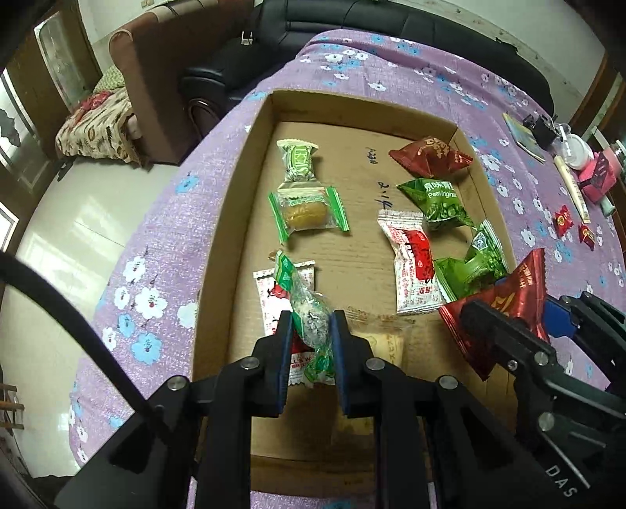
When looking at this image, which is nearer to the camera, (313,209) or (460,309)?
(460,309)

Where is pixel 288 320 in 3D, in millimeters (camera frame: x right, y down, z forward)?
(-10, 28, 108)

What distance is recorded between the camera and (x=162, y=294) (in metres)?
0.14

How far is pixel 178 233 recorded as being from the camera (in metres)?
0.16

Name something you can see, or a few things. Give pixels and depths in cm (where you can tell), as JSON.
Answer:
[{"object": "long tube", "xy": [571, 188]}, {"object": "shallow cardboard box", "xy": [235, 219], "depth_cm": 15.2}, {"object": "red foil pack", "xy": [430, 157], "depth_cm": 17.5}, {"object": "green-and-clear wrapped candy", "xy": [309, 313]}]

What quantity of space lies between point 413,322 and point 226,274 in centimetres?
12.1

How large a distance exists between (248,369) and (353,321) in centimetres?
8.1

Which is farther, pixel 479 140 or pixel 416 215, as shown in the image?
pixel 479 140

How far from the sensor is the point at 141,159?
1088 millimetres

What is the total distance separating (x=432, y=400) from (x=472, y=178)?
20.6 cm

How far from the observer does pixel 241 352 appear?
5.37 inches

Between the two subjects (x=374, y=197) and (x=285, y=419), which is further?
(x=374, y=197)

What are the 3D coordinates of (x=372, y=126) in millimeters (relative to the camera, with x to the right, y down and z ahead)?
(64, -136, 217)

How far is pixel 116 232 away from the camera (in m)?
1.01

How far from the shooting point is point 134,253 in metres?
0.16

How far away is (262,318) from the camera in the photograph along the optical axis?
145 millimetres

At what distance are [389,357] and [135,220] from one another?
54.37 inches

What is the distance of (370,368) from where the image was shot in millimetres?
74
